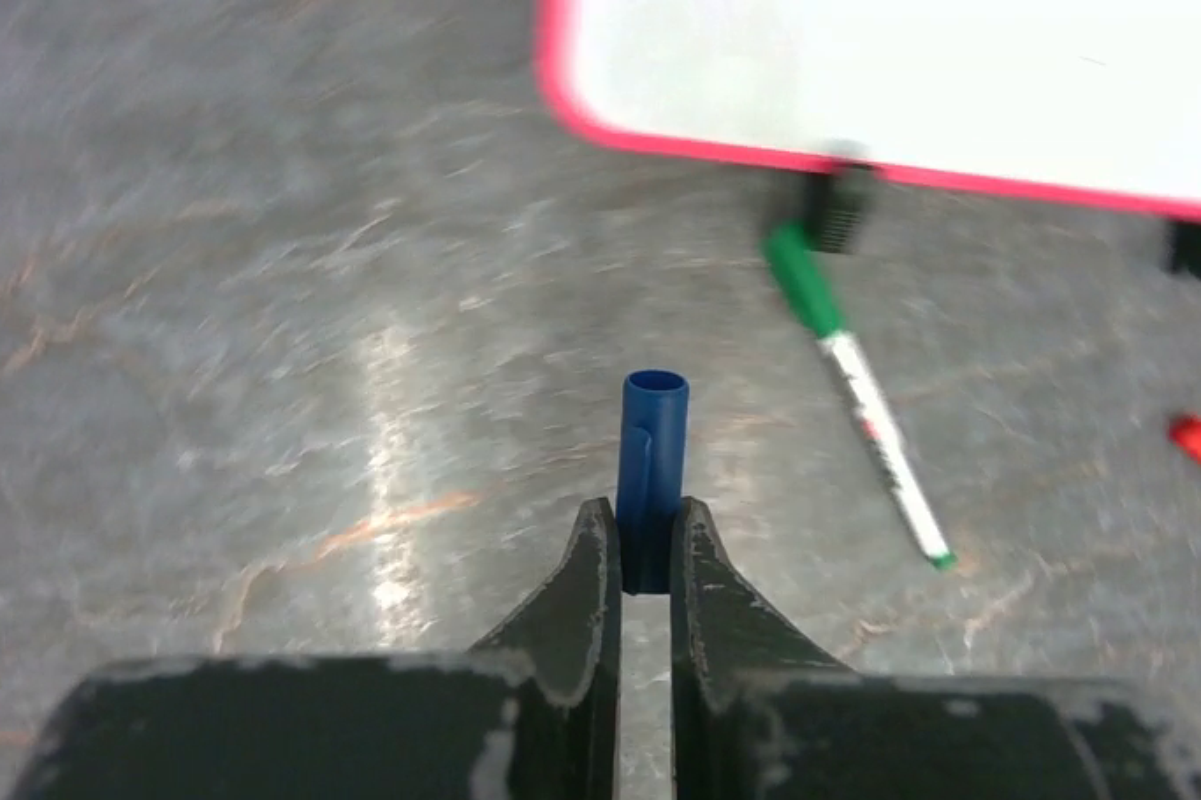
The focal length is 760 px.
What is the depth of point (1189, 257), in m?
0.283
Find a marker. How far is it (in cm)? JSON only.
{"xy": [786, 247], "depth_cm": 25.1}
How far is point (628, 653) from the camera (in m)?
0.079
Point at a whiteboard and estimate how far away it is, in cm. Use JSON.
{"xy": [1163, 106], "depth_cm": 22.7}
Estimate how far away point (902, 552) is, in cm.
29.0
